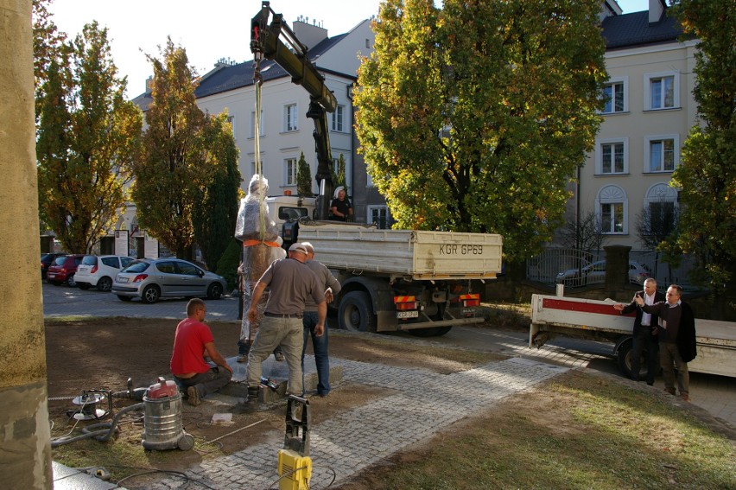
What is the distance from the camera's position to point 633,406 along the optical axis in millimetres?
7410

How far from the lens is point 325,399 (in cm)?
713

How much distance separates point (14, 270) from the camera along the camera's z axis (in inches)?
120

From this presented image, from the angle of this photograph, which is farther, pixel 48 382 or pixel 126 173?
pixel 126 173

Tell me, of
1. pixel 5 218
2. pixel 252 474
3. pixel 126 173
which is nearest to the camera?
pixel 5 218

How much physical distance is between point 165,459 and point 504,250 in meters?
12.7

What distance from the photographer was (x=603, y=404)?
7418 millimetres

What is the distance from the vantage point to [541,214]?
16.4 m

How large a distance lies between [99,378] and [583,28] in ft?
46.4

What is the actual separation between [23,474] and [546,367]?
7835 mm

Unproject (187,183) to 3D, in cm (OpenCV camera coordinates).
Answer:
(-785, -266, 2744)

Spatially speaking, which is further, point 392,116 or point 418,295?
point 392,116

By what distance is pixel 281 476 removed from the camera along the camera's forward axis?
4.16 m

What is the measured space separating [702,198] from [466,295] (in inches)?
241

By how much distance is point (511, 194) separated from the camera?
16.2 m

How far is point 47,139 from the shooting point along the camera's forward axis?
28.2m

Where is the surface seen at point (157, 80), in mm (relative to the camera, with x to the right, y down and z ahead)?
(-9295, -7253, 27969)

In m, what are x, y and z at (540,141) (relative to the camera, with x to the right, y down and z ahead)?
(4.33, -2.61, 15.91)

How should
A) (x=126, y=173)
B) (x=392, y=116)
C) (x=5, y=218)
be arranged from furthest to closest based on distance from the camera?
(x=126, y=173), (x=392, y=116), (x=5, y=218)

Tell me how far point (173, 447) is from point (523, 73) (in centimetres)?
1315

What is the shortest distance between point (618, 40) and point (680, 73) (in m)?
3.53

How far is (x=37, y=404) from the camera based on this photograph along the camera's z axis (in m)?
3.12

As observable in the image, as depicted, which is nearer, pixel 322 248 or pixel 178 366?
pixel 178 366
